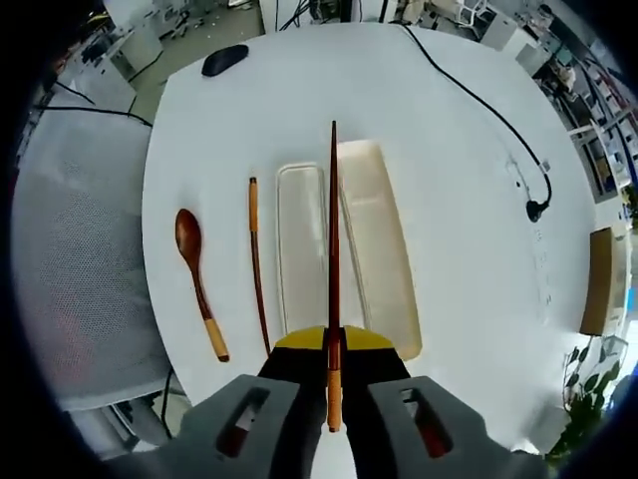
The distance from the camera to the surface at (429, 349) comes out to 20.2 cm.
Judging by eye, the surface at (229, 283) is 21.1 cm from the camera.
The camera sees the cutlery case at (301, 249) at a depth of 21.8 cm.
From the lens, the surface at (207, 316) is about 19.7 cm away.
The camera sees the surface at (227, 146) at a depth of 24.1 cm.
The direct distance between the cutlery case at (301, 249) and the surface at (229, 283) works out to 9.0 cm.
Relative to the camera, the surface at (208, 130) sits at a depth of 24.7 cm.
